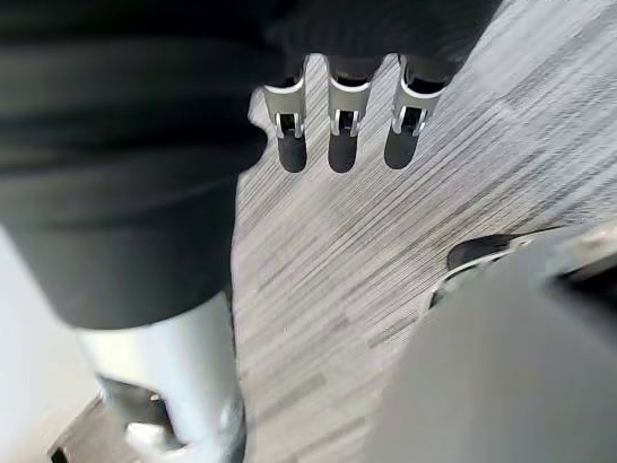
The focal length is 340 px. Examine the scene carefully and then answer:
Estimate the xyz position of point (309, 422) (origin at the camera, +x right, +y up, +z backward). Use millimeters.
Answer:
(1, -442, -766)

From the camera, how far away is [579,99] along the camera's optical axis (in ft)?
1.563

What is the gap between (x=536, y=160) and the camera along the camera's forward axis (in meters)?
0.508

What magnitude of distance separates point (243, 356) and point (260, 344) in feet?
0.234

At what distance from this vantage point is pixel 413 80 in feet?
0.398

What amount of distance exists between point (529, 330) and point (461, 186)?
49.3 centimetres

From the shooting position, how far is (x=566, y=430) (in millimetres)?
86

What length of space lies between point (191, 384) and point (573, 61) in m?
0.629

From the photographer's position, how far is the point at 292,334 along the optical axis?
0.768 m

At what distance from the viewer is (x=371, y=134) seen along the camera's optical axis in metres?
0.632

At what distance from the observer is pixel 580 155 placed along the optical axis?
0.481 meters

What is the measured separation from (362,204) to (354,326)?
248 millimetres

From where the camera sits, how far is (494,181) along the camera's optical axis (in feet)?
1.765

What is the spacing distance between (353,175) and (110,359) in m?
0.615

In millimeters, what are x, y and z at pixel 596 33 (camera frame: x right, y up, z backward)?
(394, 272, -462)

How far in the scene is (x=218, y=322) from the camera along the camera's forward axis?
0.247 feet

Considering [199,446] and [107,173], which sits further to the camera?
[199,446]

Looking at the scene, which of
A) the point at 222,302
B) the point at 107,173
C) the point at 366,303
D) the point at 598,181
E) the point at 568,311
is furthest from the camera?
the point at 366,303

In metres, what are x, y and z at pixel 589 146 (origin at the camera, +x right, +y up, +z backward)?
(0.398, 0.121, -0.475)

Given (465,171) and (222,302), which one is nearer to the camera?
(222,302)

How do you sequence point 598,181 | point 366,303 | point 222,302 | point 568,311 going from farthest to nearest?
point 366,303, point 598,181, point 568,311, point 222,302

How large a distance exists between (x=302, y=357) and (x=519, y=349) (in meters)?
0.696

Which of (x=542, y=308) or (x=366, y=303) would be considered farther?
(x=366, y=303)
